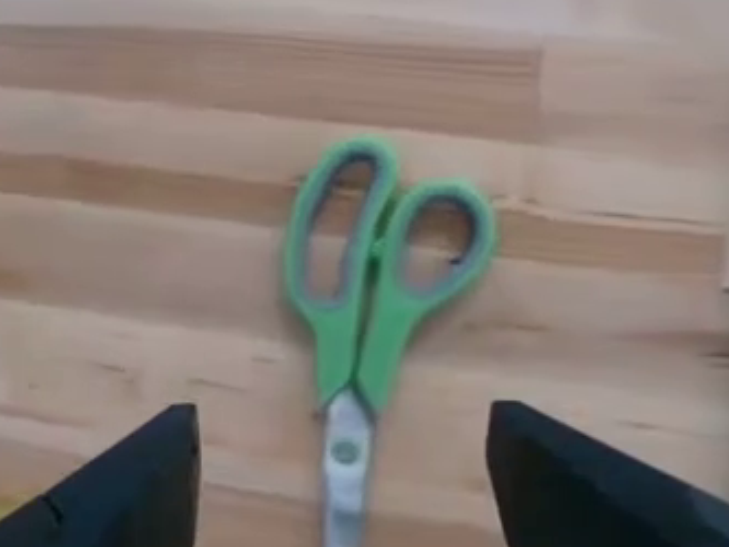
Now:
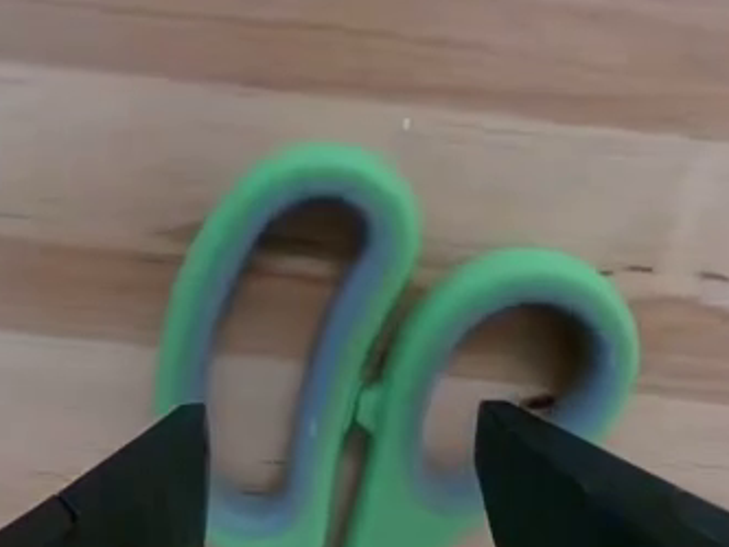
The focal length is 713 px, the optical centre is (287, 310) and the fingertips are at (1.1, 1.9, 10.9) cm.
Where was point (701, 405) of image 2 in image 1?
[532, 264]
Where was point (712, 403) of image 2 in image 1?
[538, 263]
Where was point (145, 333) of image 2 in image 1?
[281, 222]
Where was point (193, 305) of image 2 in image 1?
[302, 207]
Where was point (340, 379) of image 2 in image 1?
[365, 241]
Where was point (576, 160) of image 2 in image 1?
[466, 150]
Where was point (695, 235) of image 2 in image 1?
[521, 182]
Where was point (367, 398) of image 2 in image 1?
[376, 244]
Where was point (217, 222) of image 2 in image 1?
[316, 170]
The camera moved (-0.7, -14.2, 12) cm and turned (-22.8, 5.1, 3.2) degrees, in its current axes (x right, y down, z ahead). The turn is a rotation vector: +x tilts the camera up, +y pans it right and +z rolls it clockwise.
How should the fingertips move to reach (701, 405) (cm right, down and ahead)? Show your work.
Match in image 1: (532, 264)
Lens distortion: small
Without the rotation = (532, 264) rotated by (22.8, -5.1, -3.2) degrees = (475, -53)
Parallax in y = -53 − 405 = -458 px
Pixels from centre = -53 − 310 = -363 px
Depth = (focal length × move down − pixels from centre × move ahead) / parallax = (713 × (-14.2) − (-363) × 12) / (-458) = (-10124.6 − (-4356)) / (-458) = -5768.6 / (-458) = 12.6 cm
Right of the camera = (x − centre x) × depth / focal length = (701 − 287) × 12.6 / 713 = 7.3 cm
Down from the camera = (y − centre y) × depth / focal length = (405 − 310) × 12.6 / 713 = 1.7 cm
Offset = (right, down, depth) − fingertips = (7.3, 1.7, 12.6) − (1.1, 1.9, 10.9) = (6.2, -0.2, 1.7) cm
Is that point where the fingertips would close? no
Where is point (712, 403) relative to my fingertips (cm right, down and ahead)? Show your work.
Match in image 1: (538, 263)
Lens distortion: small
Without the rotation = (538, 263) rotated by (22.8, -5.1, -3.2) degrees = (481, -55)
Parallax in y = -55 − 403 = -458 px
Pixels from centre = -55 − 310 = -365 px
Depth = (focal length × move down − pixels from centre × move ahead) / parallax = (713 × (-14.2) − (-365) × 12) / (-458) = (-10124.6 − (-4380)) / (-458) = -5744.6 / (-458) = 12.5 cm
Right of the camera = (x − centre x) × depth / focal length = (712 − 287) × 12.5 / 713 = 7.5 cm
Down from the camera = (y − centre y) × depth / focal length = (403 − 310) × 12.5 / 713 = 1.6 cm
Offset = (right, down, depth) − fingertips = (7.5, 1.6, 12.5) − (1.1, 1.9, 10.9) = (6.4, -0.3, 1.6) cm
Is that point where the fingertips would close? no
